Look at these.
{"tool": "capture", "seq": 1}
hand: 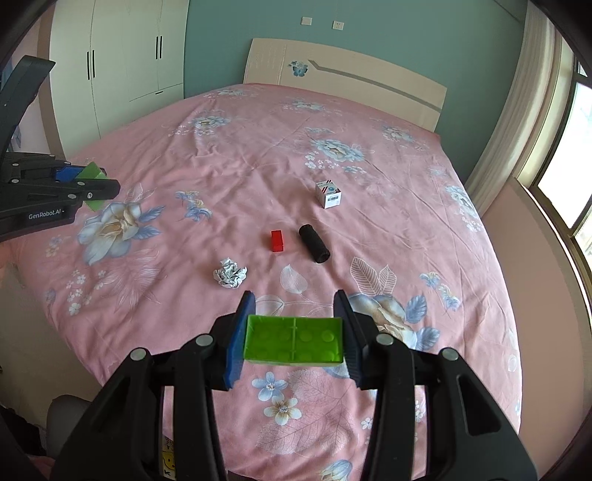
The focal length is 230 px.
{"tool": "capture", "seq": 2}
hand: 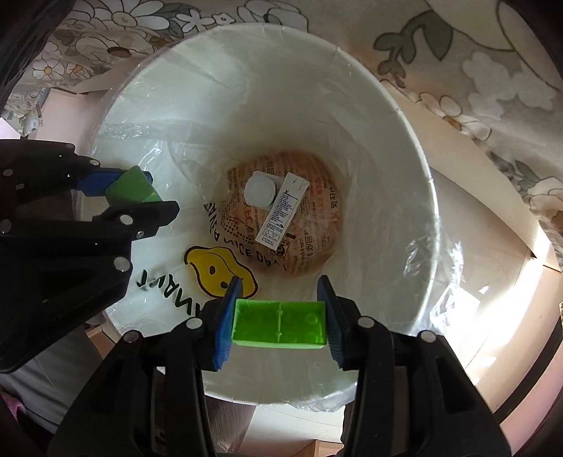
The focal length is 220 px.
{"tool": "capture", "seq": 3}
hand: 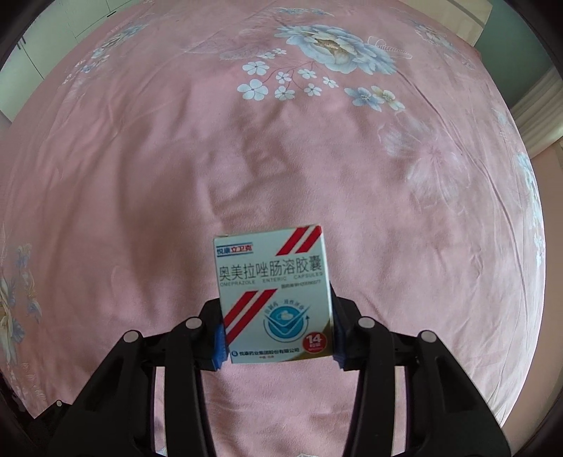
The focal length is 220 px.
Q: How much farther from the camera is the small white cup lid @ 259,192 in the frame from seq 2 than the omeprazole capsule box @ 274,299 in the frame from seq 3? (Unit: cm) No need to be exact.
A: 24 cm.
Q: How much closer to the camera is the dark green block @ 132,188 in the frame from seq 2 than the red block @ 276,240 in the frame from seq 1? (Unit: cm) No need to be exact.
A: 35 cm.
